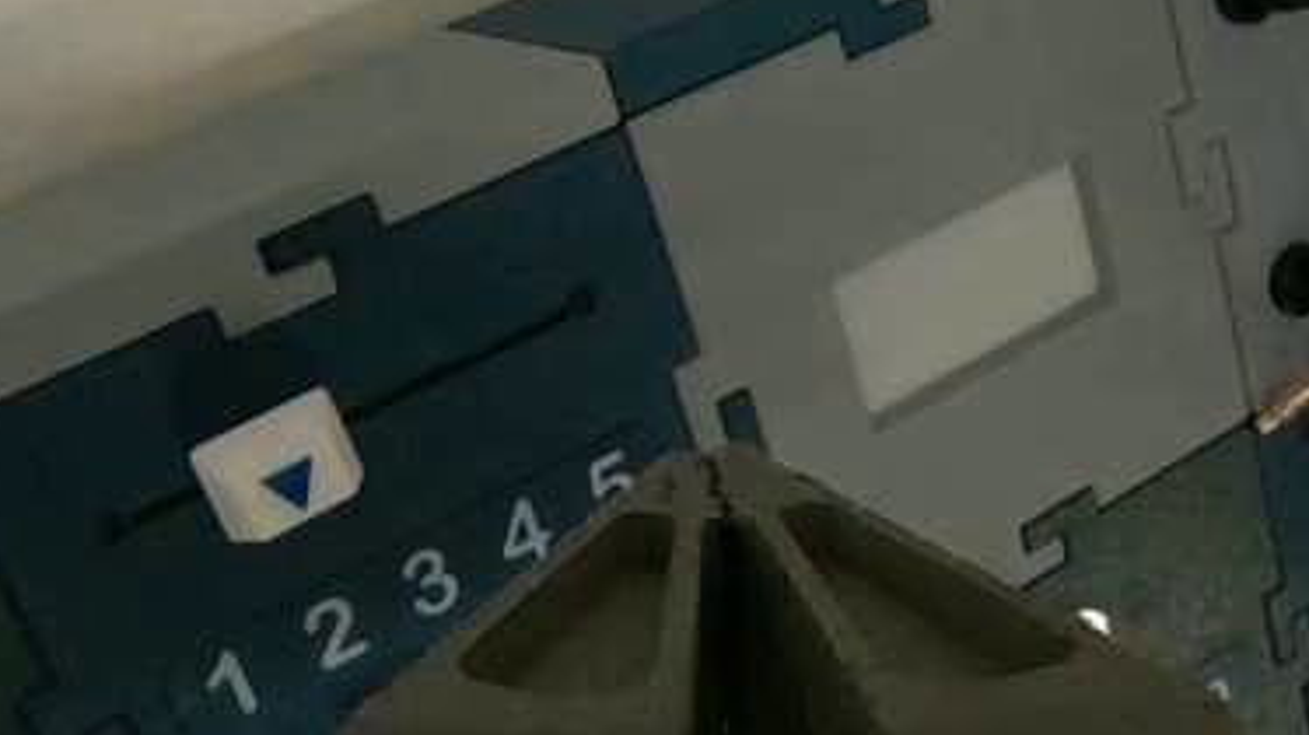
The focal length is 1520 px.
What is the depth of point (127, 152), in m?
0.272
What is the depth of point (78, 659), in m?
0.196
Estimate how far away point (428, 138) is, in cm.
20.4
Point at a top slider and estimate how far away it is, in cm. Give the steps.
Location: (274, 467)
Opposite edges: (210, 505), (347, 436)
Apparent size = √((347 - 210)² + (505 - 436)²) = 153 px
Physical size ≈ 2.0 cm
Distance from the camera = focal length × physical size / apparent size = 1520 × 2.0 / 153 = 19.9 cm
